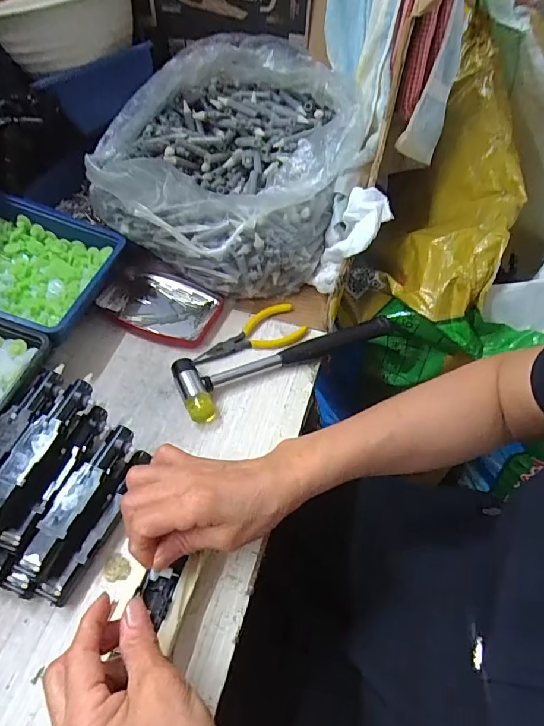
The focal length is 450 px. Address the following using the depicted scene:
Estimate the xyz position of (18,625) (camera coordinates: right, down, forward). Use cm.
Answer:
(-17.5, 18.1, 31.3)

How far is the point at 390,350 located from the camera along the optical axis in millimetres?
571

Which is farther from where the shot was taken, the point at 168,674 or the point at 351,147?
the point at 351,147

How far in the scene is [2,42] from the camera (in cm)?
49.1

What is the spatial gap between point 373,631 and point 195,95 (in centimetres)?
60.8

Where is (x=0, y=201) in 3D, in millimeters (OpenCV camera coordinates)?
(-286, -171, 479)

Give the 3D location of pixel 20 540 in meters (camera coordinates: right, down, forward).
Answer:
(-0.172, 0.122, 0.311)

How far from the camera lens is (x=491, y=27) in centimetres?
54.0

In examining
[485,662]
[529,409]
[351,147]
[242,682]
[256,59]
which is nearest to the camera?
[485,662]

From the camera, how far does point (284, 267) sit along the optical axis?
0.484m

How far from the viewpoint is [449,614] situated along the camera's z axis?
0.925ft

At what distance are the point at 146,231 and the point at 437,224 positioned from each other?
1.117 ft

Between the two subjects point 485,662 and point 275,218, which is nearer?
point 485,662

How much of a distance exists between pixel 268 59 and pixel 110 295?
0.322 m

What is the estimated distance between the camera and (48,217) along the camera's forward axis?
1.571ft

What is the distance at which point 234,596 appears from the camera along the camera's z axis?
1.088ft

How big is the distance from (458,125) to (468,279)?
0.257 m

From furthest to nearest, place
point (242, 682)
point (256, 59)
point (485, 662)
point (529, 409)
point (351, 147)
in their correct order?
point (256, 59), point (351, 147), point (242, 682), point (529, 409), point (485, 662)

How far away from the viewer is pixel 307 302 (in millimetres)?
509

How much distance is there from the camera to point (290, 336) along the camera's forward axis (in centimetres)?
47.7

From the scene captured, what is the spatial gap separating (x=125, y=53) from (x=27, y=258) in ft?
0.823

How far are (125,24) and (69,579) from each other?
0.564 metres

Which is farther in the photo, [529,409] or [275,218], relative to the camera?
[275,218]
